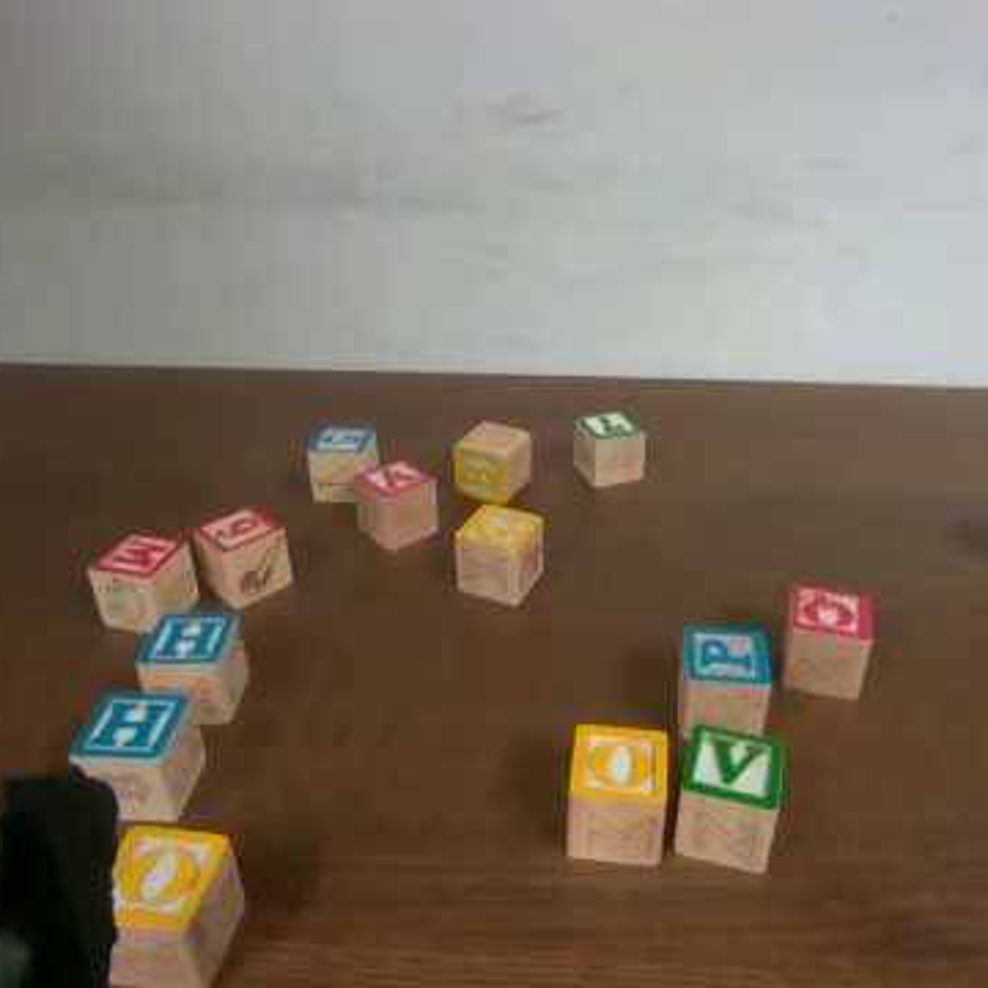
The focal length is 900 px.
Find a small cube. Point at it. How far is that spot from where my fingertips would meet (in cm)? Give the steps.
Where the fingertips would meet: at (543, 811), depth ≈ 9.5 cm
Small cube: at (141, 745), depth ≈ 28.4 cm
Forward = object depth - fingertip depth = 28.4 - 9.5 = 18.9 cm
Right of the fingertips ≈ -13.1 cm
Down from the fingertips ≈ 4.6 cm
Total distance = sqrt(forward^2 + right^2 + down^2) = sqrt(18.9^2 + (-13.1)^2 + 4.6^2) = 23.5 cm
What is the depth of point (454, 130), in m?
0.55
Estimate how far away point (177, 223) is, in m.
0.59
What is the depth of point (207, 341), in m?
0.63
